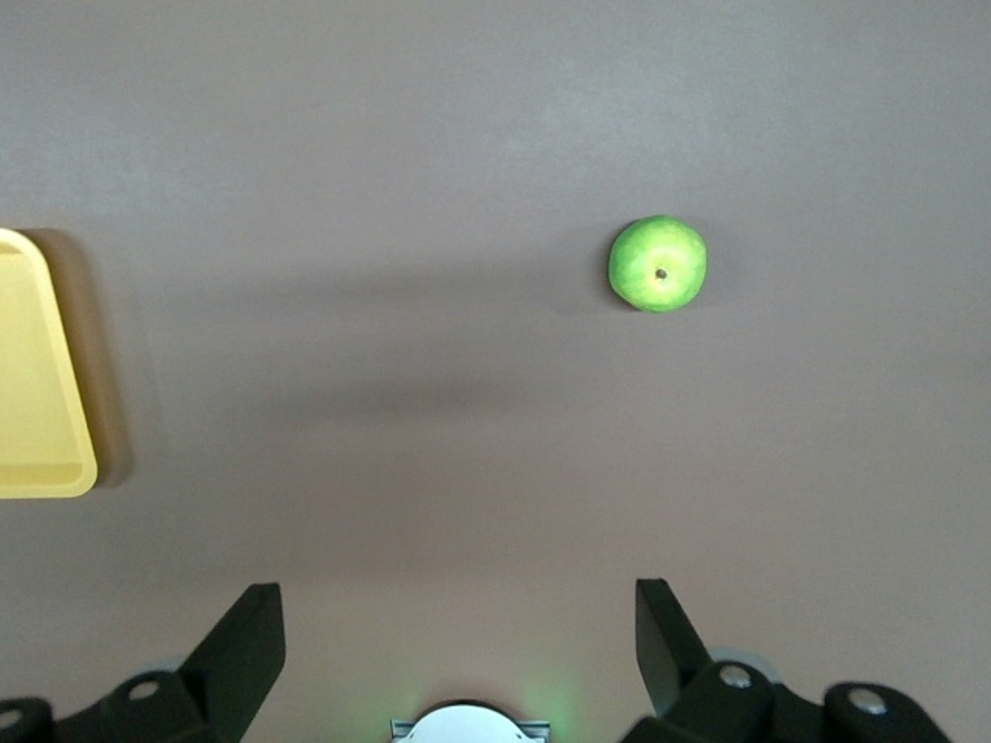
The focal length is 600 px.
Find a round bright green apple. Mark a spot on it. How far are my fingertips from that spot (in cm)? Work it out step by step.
Where the fingertips would meet: at (459, 592), depth ~ 16.4 cm
Round bright green apple: at (658, 254), depth ~ 47.2 cm
Ahead = object depth - fingertip depth = 47.2 - 16.4 = 30.8 cm
Right of the fingertips ~ 13.7 cm
Down from the fingertips ~ -15.4 cm
Straight-line distance = sqrt(ahead**2 + right**2 + down**2) = sqrt(30.8**2 + 13.7**2 + (-15.4)**2) = 37.1 cm
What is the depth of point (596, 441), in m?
0.588
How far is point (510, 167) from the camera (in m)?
0.518
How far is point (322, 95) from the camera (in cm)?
50.6
